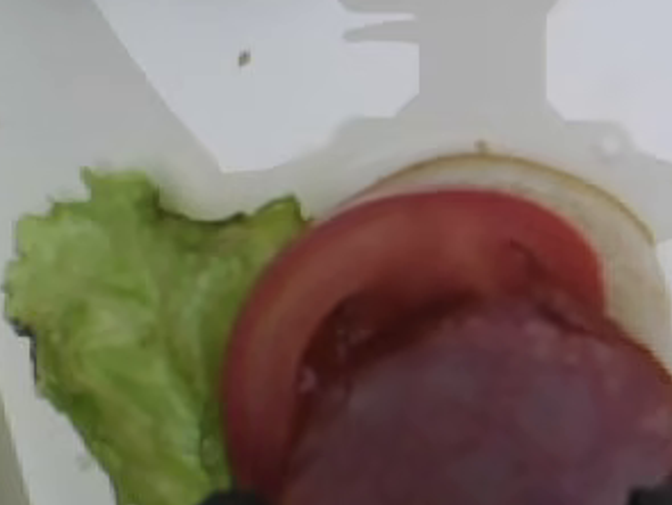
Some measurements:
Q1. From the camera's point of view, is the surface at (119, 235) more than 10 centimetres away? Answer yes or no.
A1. Yes.

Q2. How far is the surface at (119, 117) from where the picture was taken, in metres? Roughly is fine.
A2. 0.20 metres.

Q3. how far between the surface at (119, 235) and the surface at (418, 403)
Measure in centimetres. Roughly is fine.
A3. 6 centimetres.

